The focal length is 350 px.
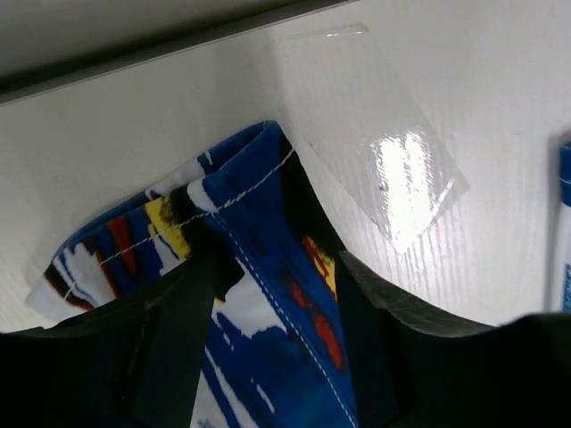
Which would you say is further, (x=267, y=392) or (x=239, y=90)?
(x=267, y=392)

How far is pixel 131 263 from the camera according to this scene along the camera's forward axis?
0.15 metres

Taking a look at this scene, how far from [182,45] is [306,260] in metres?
0.10

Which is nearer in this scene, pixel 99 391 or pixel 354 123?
pixel 99 391

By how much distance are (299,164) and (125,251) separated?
0.08 meters

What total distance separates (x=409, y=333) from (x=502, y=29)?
13.0cm

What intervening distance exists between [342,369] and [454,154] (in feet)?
0.39

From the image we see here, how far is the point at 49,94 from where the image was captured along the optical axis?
13.3 cm

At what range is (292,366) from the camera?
17.5cm

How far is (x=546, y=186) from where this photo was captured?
0.16 metres

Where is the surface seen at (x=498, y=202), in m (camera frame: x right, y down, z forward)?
(0.096, -0.007, 0.158)

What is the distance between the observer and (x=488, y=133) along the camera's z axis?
5.74 inches

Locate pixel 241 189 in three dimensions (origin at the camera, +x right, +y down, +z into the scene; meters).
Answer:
(-0.019, -0.012, 0.142)

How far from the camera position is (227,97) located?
0.14 meters

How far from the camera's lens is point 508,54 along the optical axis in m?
0.13

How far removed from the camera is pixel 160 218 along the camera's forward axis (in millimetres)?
150

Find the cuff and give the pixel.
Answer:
(259, 204)

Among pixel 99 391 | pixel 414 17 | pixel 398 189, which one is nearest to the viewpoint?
pixel 99 391
